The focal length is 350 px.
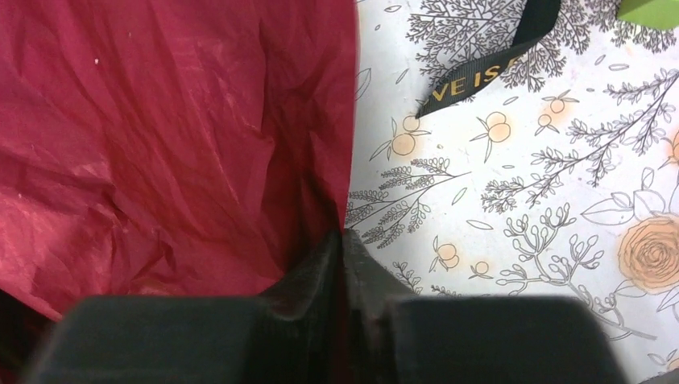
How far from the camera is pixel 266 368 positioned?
4.6 cm

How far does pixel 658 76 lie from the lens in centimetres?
16.5

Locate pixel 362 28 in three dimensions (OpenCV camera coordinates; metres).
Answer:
(0.011, -0.079, 0.169)

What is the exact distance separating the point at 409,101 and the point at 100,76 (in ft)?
0.490

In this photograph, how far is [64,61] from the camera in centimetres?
16.7

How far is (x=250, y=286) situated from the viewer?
0.589 feet

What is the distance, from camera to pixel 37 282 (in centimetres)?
18.3

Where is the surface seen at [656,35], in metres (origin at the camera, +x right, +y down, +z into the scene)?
(0.150, -0.074, 0.163)

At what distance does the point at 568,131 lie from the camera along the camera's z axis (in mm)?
170

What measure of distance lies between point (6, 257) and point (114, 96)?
103 millimetres

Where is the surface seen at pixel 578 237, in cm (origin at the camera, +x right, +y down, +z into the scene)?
(12.3, 2.4, 17.6)

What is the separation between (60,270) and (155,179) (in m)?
0.073

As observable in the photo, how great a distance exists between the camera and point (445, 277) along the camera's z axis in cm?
18.2

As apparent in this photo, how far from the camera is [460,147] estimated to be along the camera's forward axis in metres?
0.173

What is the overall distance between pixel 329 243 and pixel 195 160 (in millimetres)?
84

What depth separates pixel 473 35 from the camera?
0.547ft

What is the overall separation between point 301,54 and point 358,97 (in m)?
0.034

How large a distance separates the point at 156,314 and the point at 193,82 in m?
0.153
